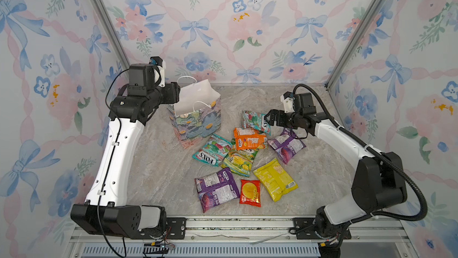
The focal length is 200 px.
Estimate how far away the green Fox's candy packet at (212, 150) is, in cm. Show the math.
Endpoints: (204, 162), (221, 137)
Actual size ~ 14.1 cm
Size in the image = sqrt((221 - 204)**2 + (162 - 137)**2) = 30 px
Distance = focal length * actual size / size in the image = 200 * 14.1 / 30 = 94.0 cm
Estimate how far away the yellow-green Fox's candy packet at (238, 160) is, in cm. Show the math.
Endpoints: (225, 155), (252, 164)
Actual size ~ 12.5 cm
Size in the image = sqrt((252 - 225)**2 + (164 - 155)**2) = 28 px
Distance = focal length * actual size / size in the image = 200 * 12.5 / 28 = 89.3 cm
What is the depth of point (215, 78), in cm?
123.8
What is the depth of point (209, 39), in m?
1.043
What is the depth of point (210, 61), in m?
1.149
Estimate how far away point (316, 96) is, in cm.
65.1
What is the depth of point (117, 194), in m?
0.397
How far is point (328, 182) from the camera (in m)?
0.867
